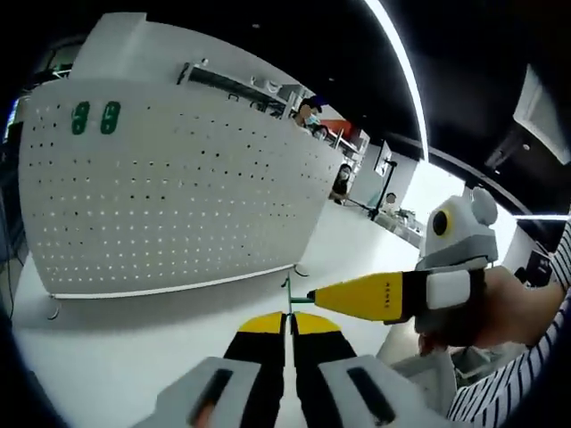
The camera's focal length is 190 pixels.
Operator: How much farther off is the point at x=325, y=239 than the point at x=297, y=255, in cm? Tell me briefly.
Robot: 32.7 centimetres farther.
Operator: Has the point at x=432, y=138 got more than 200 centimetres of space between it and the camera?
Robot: Yes
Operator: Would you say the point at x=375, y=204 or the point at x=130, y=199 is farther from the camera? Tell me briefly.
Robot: The point at x=375, y=204 is deeper.
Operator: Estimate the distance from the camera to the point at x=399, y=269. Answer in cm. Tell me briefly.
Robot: Around 85.6 centimetres.
